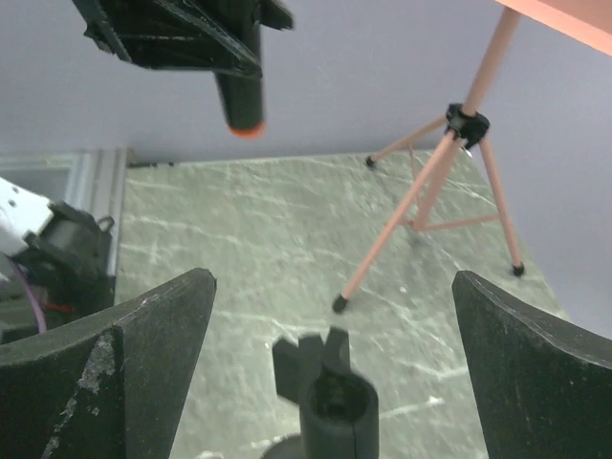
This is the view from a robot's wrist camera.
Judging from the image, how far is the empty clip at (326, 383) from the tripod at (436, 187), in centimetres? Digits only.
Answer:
45.3
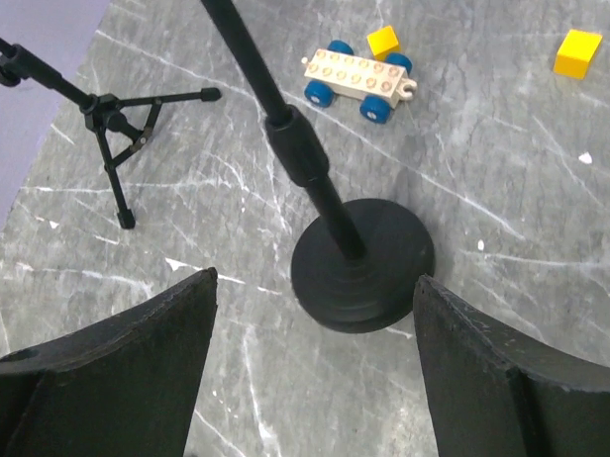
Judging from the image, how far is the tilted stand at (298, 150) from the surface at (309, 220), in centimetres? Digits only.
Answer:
18.1
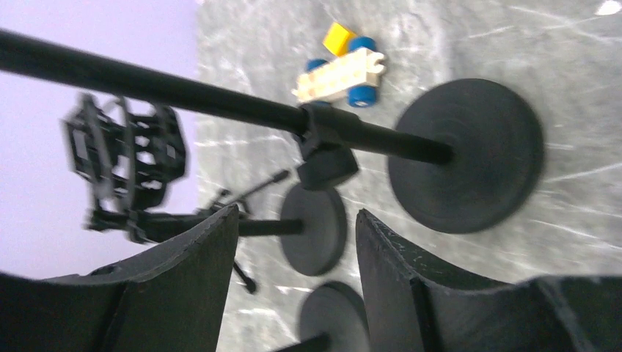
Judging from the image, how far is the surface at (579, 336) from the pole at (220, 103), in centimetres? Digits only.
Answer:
12.3
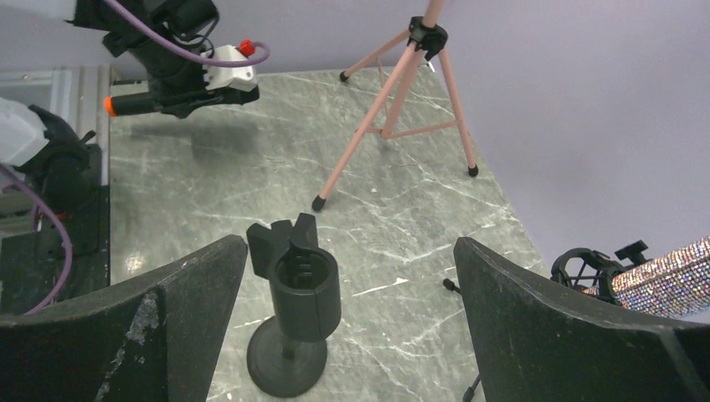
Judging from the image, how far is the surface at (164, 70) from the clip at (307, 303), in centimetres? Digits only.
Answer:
41.2
